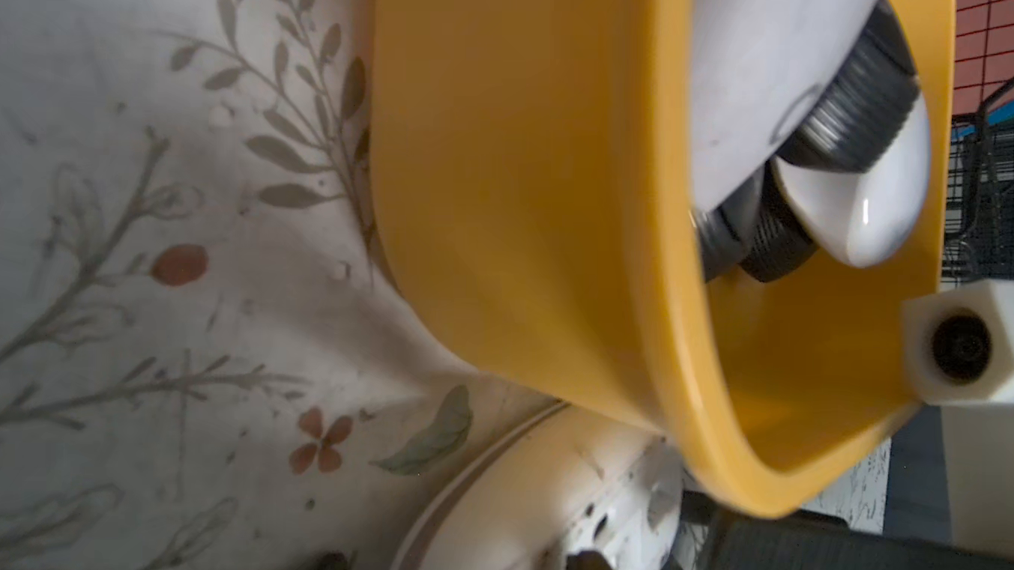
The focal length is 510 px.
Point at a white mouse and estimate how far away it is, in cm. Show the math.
Pixel: (871, 216)
Edge pixels: (802, 223), (930, 166)
Apparent size = sqrt((930 - 802)^2 + (223 - 166)^2) = 140 px
True size ≈ 4.6 cm
Depth = focal length * true size / apparent size = 510 * 4.6 / 140 = 16.8 cm
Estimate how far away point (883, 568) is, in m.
0.105
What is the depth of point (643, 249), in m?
0.044
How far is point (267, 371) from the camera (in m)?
0.086
